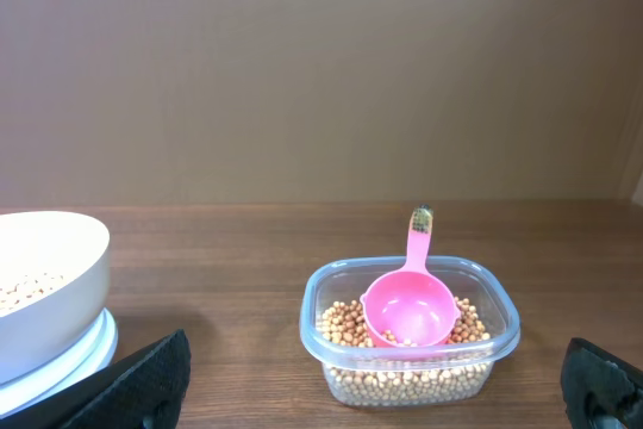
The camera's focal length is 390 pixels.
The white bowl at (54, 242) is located thirty-eight centimetres from the end effector's fingertips.
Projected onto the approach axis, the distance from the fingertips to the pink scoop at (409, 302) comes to twenty centimetres.
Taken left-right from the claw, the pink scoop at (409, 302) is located three centimetres right.
